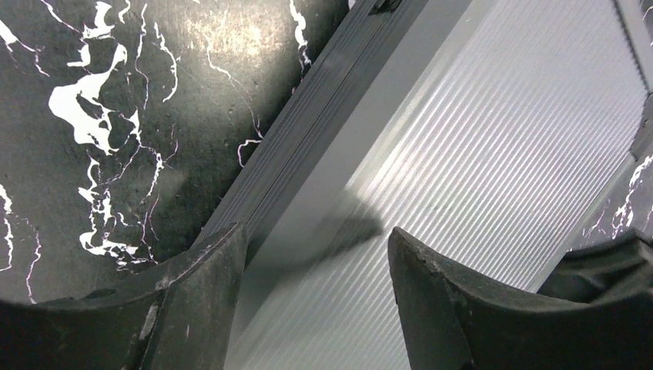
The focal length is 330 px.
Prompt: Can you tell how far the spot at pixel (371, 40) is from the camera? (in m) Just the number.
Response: 0.157

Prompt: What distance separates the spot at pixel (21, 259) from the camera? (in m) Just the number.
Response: 0.185

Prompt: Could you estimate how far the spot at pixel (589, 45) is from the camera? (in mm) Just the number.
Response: 168

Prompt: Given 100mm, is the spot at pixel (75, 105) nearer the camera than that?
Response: Nope.

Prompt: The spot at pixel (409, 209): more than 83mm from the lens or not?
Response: Yep.

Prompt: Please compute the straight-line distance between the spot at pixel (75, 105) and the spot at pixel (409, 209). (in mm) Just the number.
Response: 178

